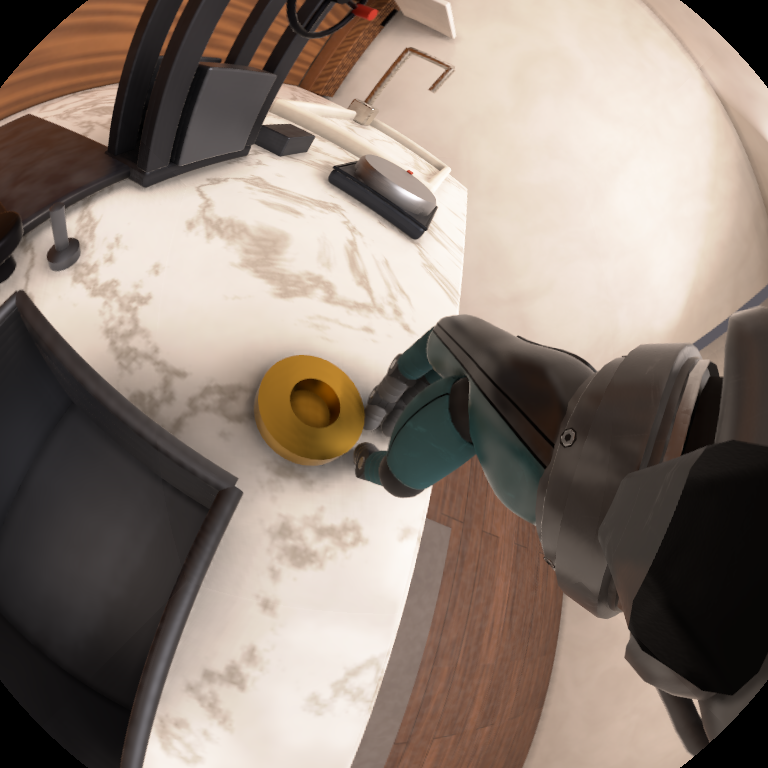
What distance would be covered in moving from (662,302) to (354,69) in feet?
7.770

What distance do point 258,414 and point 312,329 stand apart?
87 mm

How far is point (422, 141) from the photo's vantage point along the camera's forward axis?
3.818ft

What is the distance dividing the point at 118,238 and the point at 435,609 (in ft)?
4.899

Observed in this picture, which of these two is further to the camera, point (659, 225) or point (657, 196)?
point (659, 225)

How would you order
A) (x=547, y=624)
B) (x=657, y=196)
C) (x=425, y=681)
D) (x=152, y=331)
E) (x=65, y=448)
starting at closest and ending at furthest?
(x=65, y=448) → (x=152, y=331) → (x=425, y=681) → (x=657, y=196) → (x=547, y=624)

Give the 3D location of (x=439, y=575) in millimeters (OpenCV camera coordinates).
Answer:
(251, 865, 1110)

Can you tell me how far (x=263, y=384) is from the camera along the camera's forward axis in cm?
15.5

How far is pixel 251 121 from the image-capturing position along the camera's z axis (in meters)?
0.218

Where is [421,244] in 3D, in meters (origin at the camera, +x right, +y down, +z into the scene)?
(0.057, -0.214, 0.410)

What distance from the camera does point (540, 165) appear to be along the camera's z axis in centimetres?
107.3

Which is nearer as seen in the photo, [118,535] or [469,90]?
[118,535]

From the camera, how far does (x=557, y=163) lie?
1.029 m

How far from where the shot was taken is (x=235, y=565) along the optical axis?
11.2 cm

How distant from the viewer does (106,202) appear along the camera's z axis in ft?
0.464

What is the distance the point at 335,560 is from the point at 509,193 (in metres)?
1.734

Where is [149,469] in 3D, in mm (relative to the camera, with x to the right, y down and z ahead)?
(-115, 42, 107)

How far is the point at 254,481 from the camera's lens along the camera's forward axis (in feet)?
0.460

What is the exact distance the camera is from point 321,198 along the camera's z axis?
0.323m

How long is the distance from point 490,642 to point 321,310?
5.752ft

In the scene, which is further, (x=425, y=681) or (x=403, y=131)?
(x=403, y=131)

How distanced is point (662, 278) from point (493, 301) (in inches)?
48.91

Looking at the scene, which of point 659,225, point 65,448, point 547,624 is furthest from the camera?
point 547,624
